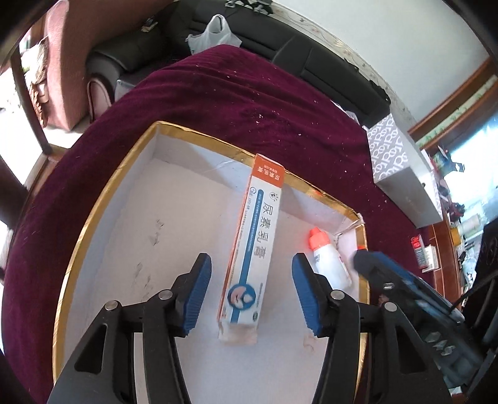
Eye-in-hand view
In this image, is the orange cap at pixel (319, 239) narrower than 2 inches?
Answer: yes
